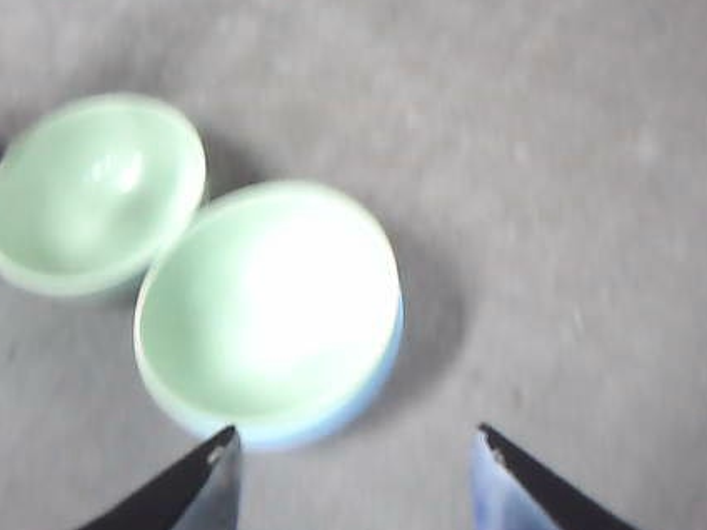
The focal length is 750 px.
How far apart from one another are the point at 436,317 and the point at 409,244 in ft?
0.172

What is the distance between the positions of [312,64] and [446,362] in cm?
24.7

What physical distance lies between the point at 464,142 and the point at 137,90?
0.242 metres

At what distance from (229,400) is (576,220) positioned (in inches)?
8.90

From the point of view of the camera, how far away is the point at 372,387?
379 mm

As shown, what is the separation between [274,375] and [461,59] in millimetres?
258

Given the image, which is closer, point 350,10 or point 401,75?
point 401,75

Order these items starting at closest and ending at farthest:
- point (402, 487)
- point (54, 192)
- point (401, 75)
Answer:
1. point (402, 487)
2. point (54, 192)
3. point (401, 75)

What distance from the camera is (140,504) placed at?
0.098 m

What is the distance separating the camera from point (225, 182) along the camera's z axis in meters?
0.502

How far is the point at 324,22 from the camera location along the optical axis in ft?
1.840

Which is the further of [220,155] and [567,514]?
[220,155]

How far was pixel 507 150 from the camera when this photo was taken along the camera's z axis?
47.9 cm

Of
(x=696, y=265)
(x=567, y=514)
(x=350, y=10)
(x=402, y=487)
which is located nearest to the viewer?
(x=567, y=514)

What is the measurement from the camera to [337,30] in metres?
0.554

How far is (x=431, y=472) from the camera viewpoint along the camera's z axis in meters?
0.385

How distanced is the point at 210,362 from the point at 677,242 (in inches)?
10.66

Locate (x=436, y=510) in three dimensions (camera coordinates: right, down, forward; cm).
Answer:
(4.2, 12.5, 37.5)

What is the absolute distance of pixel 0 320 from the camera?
0.473 meters

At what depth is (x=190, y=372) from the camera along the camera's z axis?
0.393m

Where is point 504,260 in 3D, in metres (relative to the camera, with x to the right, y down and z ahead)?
(0.088, -0.002, 0.440)

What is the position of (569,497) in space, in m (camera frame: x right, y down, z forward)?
(0.030, 0.032, 0.102)

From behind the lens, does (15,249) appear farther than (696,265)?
Yes
